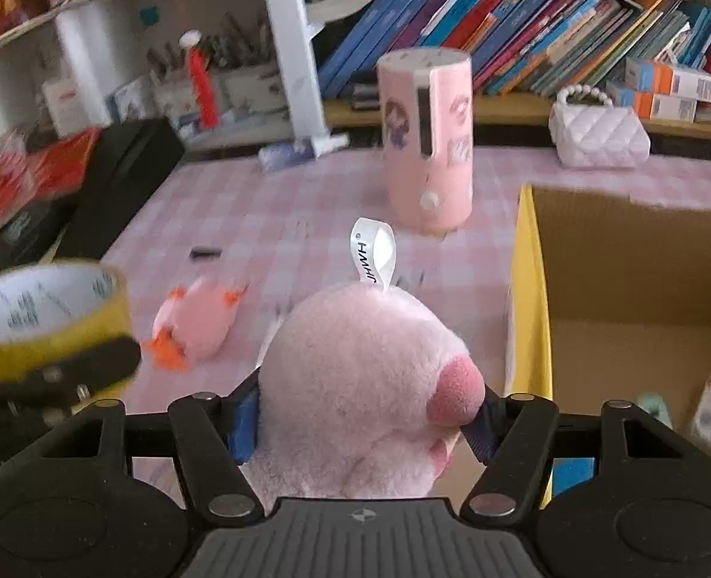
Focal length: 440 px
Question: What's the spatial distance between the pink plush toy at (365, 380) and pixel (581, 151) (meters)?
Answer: Approx. 0.479 metres

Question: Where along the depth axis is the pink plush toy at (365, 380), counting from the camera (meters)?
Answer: Approx. 0.103 metres

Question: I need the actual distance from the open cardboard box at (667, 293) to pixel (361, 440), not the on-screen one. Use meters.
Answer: Approx. 0.294 metres

